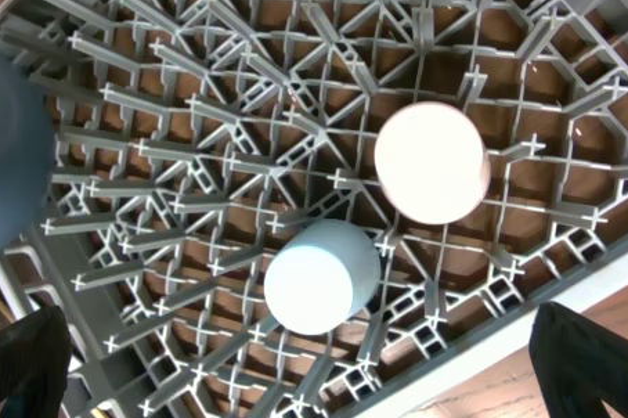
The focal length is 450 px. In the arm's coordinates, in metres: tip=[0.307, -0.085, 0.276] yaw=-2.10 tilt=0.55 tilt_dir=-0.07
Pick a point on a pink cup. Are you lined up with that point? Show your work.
Pink cup: pixel (430, 162)
Going straight down, the gripper lands at: (388, 248)
Gap right in the image ≈ 0.028 m
Gap up in the image ≈ 0.052 m
Image right, in the arm's axes = (cos(yaw), sin(yaw)) = (cos(-2.10), sin(-2.10)) = (-0.505, -0.863)
Image up, in the arm's axes = (-sin(yaw), cos(yaw)) = (0.863, -0.505)
Move = gap right * image right + gap up * image up = 0.028 * (-0.505, -0.863) + 0.052 * (0.863, -0.505) = (0.031, -0.050) m
New position = tip + move = (0.307, -0.085) + (0.031, -0.050) = (0.338, -0.135) m
Length of the move = sqrt(0.031^2 + (-0.050)^2) = 0.059 m
Lined up (within 0.02 m)? 0.059 >= 0.02, so no
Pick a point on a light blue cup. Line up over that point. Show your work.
Light blue cup: pixel (321, 276)
Going straight down, the gripper lands at: (388, 248)
Gap right in the image ≈ -0.038 m
Gap up in the image ≈ -0.014 m
Image right, in the arm's axes = (cos(yaw), sin(yaw)) = (cos(-2.10), sin(-2.10)) = (-0.505, -0.863)
Image up, in the arm's axes = (-sin(yaw), cos(yaw)) = (0.863, -0.505)
Move = gap right * image right + gap up * image up = -0.038 * (-0.505, -0.863) + (-0.014) * (0.863, -0.505) = (0.007, 0.040) m
New position = tip + move = (0.307, -0.085) + (0.007, 0.040) = (0.314, -0.045) m
Length of the move = sqrt(0.007^2 + 0.040^2) = 0.041 m
Already lined up (within 0.02 m)? 0.041 >= 0.02, so no
